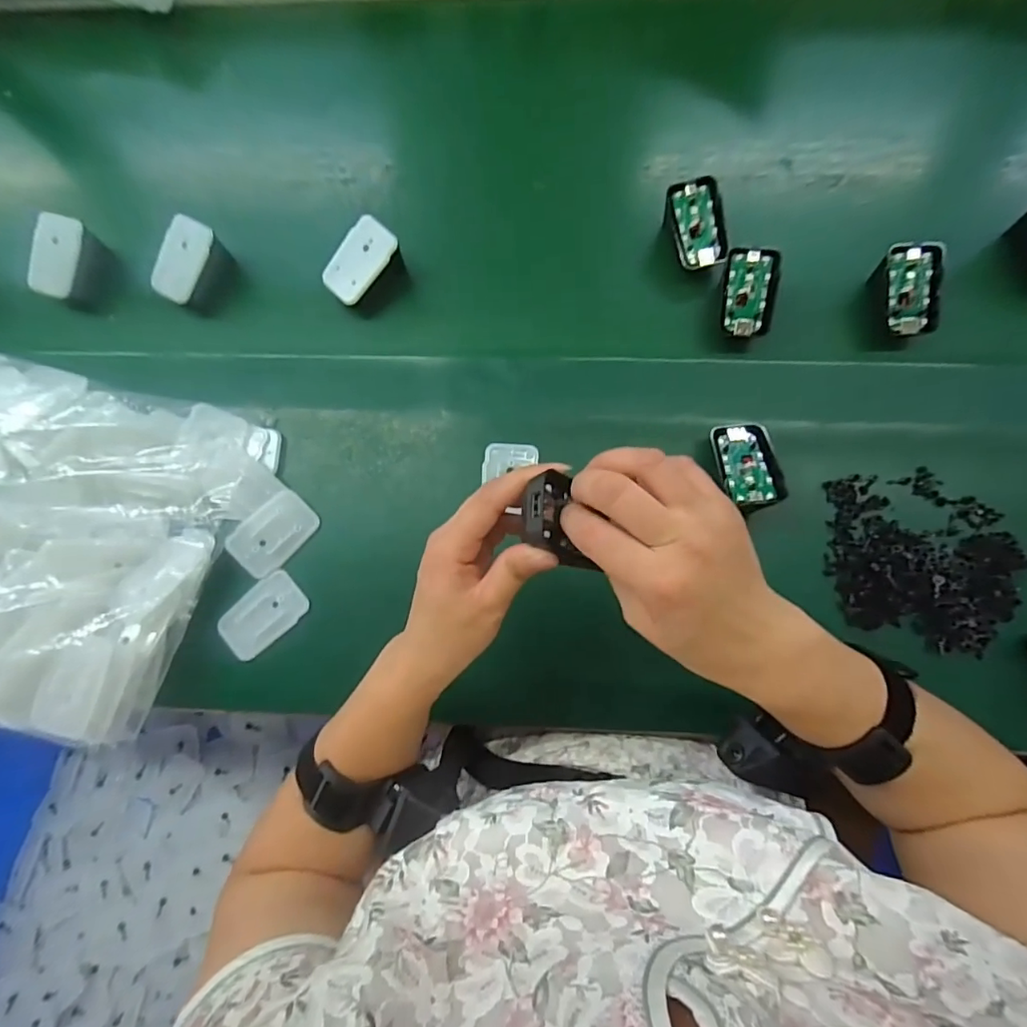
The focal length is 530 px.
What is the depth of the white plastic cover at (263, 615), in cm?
43.6
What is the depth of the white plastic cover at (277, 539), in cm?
44.1
